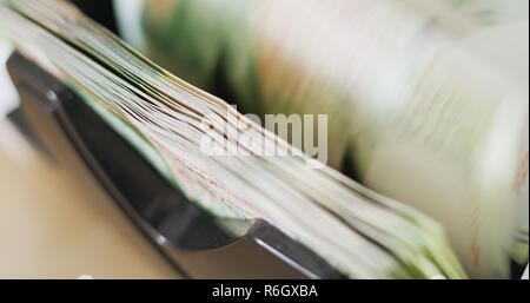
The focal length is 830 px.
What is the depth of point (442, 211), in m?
0.17
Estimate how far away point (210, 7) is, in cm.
17.4
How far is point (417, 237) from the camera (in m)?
0.18
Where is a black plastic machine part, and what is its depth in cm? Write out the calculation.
Position in the image: (151, 189)
Opposite edges: (7, 66), (344, 276)
Apparent size = √((344 - 7)² + (276 - 66)²) = 397 px
Real size ≈ 11.0 cm
Distance = focal length × real size / apparent size = 830 × 11.0 / 397 = 23.0 cm
